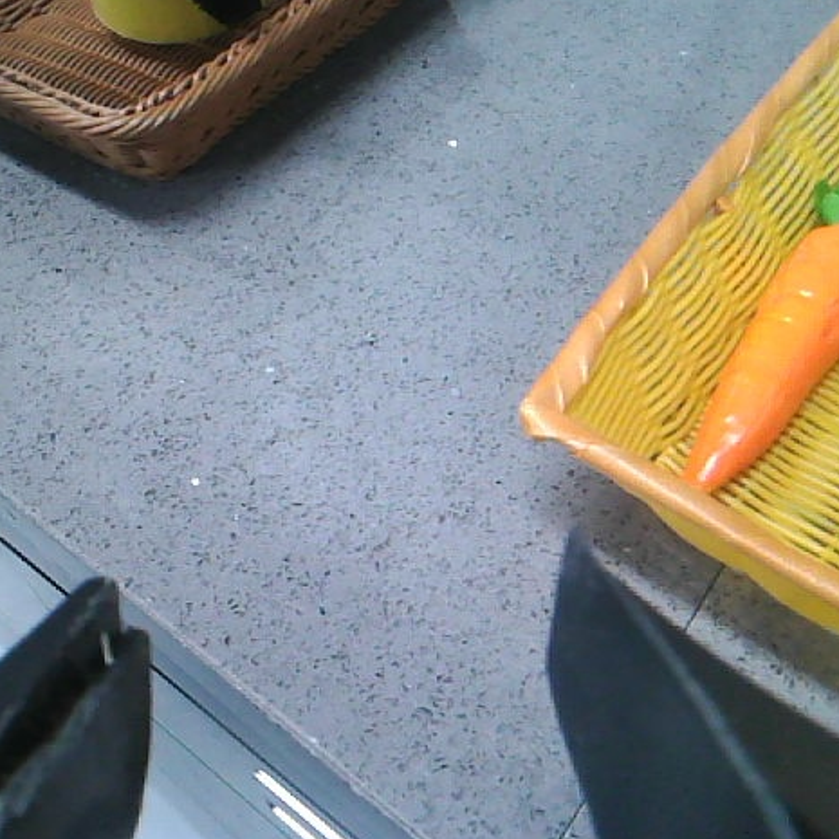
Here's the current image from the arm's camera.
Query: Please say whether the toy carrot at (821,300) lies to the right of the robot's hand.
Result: yes
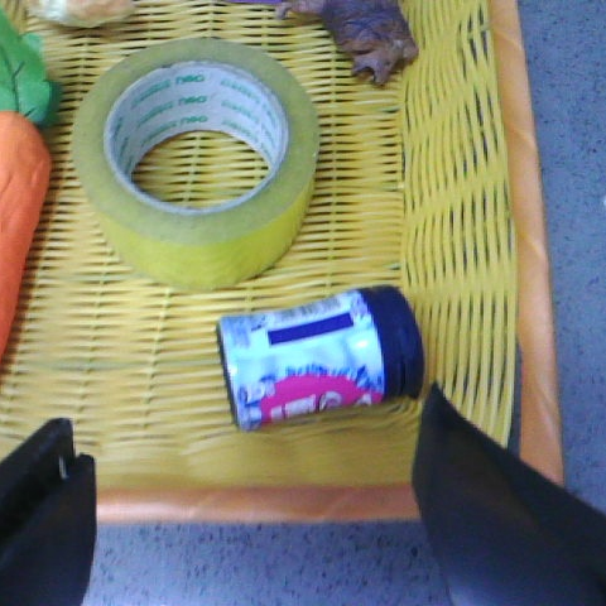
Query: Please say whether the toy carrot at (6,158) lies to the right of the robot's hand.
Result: no
